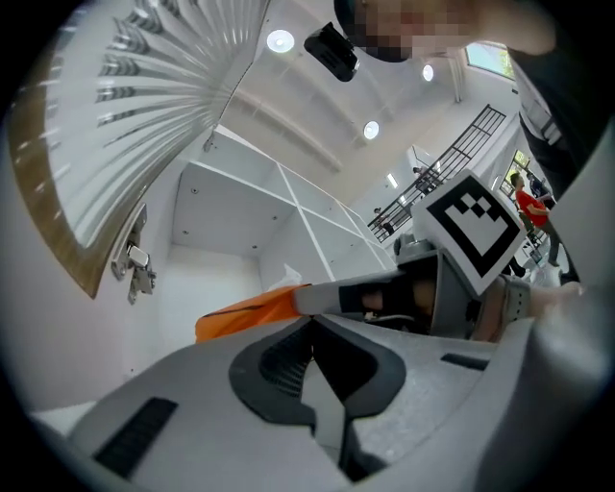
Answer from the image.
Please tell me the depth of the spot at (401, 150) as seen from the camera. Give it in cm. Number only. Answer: 388.3
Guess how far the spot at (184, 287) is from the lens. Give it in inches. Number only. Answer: 10.9
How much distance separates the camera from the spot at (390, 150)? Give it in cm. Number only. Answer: 383.5
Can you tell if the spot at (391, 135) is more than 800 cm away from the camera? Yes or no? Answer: no
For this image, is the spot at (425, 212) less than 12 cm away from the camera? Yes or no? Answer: yes
